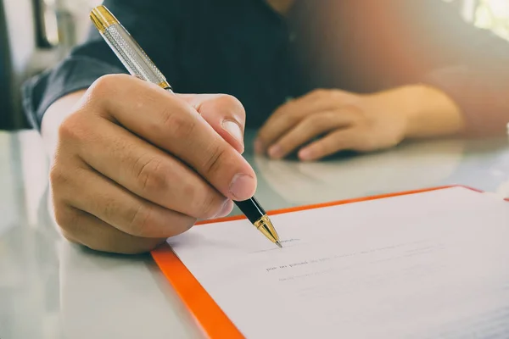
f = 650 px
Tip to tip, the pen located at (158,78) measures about 5.1 inches.
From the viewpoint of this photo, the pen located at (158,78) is 11.0 inches away.
